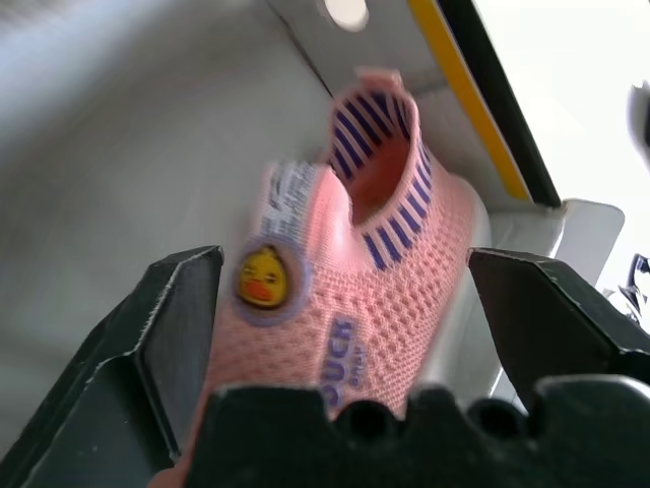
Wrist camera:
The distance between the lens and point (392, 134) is 147 millimetres.
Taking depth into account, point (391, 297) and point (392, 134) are 61 millimetres apart.
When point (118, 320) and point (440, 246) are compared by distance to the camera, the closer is point (118, 320).
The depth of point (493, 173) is 172 millimetres.
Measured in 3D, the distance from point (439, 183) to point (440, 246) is 25 millimetres.
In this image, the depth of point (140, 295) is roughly 69 millimetres.
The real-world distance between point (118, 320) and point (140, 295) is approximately 6 millimetres.
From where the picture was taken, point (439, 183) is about 147 millimetres away.
